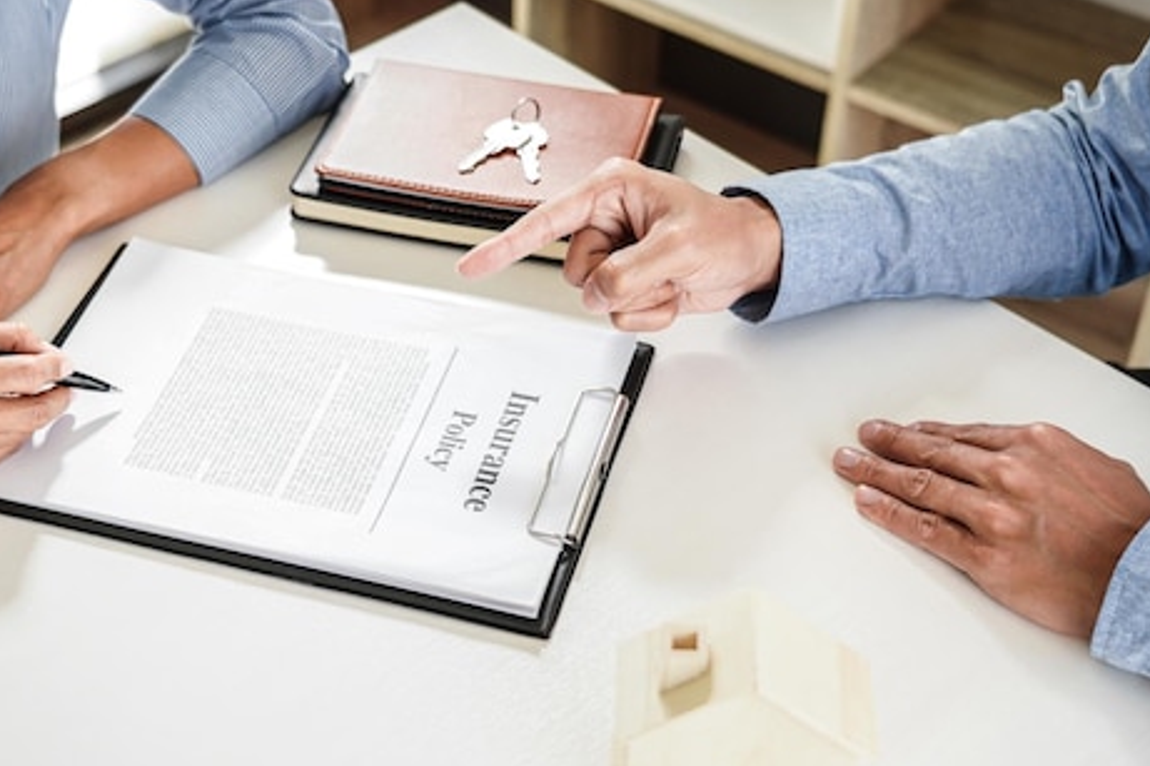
Depth to the dark brown notebook @ (442,130), please. (in inches) Round it. Digits only.
52
Tell me how far into the scene the black clipboard @ (357,585) sits, measured from the camera. (in inches) Round it. Digits only.
43
Is it more than 100 inches from the camera to the insurance policy document? Answer yes or no.
No
Depth reading at the clipboard @ (542,515)? (in inches) Round it. Digits only.
44
Depth of pixel (662,482) from the viewer? (in inches) Round it. Digits only.
45
need distance the black clipboard @ (357,585) to the dark brown notebook @ (442,130)
(in inches) Round it. Digits only.
13
Pixel (357,582) or pixel (280,250): which one is farther away from the camera?
pixel (280,250)
How far from the camera would you say pixel (36,692) is? (in inches) Round it. Digits only.
42
